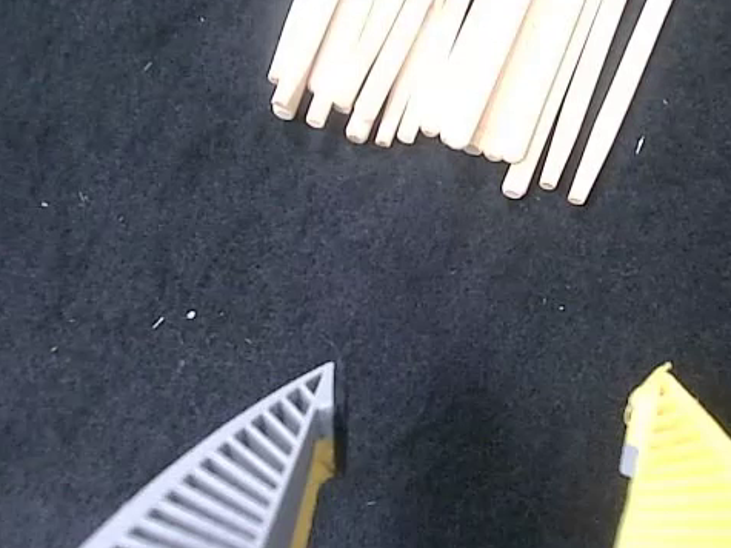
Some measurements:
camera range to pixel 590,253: 6.1 in.
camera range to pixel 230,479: 3.9 in.
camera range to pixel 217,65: 7.2 in.
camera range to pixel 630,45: 6.5 in.
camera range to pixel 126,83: 7.3 in.
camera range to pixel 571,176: 6.3 in.
